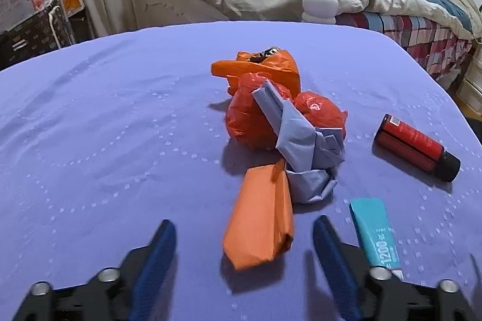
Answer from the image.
(1) Cropping slivers off the image's lower edge, which object is lost sooner, the orange wrapper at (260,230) or the small red bottle at (401,138)?
Solution: the orange wrapper
(2) If this picture were rotated 90 degrees counterclockwise, which of the orange wrapper or the small red bottle at (401,138) would be further left?
Solution: the small red bottle
(3) In a per-half count of items, which half's total, right or left, does the small red bottle at (401,138) add to?
Solution: right
(4) To widen the gap between the small red bottle at (401,138) and the orange wrapper by moving only the small red bottle at (401,138), should it be shoved right or left in the image?
Solution: right
